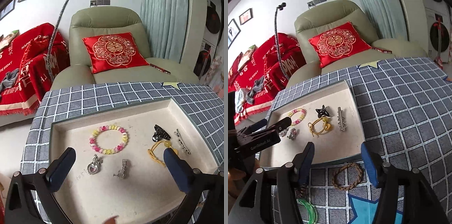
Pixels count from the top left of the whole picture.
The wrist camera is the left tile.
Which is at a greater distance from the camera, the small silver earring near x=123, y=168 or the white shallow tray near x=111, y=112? The white shallow tray.
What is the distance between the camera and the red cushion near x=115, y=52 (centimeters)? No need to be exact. 66 centimeters.
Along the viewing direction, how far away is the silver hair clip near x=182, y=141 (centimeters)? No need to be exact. 19 centimeters.
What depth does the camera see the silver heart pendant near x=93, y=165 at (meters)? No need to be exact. 0.16 meters.
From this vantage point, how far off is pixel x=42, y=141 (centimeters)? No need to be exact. 20 centimeters.
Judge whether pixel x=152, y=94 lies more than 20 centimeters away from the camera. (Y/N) Y.
